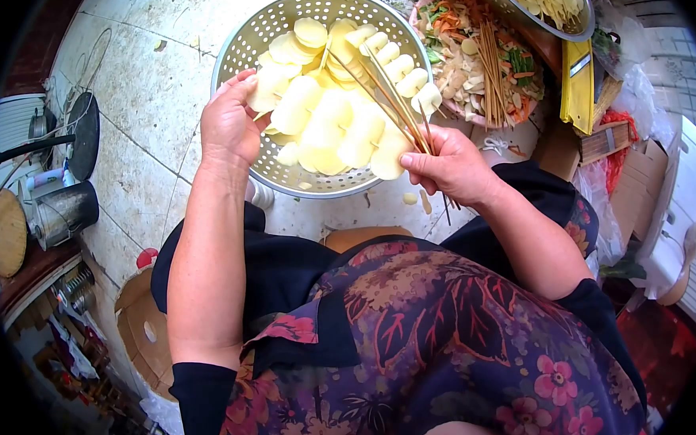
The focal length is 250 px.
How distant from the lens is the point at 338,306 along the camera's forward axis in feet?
0.747

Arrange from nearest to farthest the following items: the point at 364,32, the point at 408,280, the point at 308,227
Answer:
the point at 408,280 < the point at 364,32 < the point at 308,227

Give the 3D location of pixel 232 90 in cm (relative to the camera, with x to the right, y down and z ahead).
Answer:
(-12.4, -13.3, 21.3)

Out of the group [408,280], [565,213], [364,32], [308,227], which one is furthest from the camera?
[308,227]

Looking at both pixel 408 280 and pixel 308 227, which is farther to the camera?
pixel 308 227

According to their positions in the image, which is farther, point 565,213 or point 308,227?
point 308,227

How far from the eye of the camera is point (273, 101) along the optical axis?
0.256 m

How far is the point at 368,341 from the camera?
0.602ft

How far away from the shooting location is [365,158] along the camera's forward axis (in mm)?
273

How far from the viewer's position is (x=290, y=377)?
0.172 m

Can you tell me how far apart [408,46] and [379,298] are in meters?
0.376

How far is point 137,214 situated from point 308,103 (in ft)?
3.065

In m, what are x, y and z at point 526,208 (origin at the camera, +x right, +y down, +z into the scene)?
(0.201, -0.008, 0.224)

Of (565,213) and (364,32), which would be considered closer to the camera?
(565,213)

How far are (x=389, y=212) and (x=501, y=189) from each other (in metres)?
0.491

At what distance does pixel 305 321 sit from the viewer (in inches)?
8.26

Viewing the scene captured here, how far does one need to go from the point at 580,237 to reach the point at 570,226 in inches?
0.97

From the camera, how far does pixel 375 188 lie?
69.6 centimetres

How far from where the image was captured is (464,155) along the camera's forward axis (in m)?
0.226

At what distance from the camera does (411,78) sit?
0.334 meters

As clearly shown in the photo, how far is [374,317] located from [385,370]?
0.157ft

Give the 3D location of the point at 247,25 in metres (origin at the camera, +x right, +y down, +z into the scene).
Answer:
(-0.152, -0.278, 0.253)

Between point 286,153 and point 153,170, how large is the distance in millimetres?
651
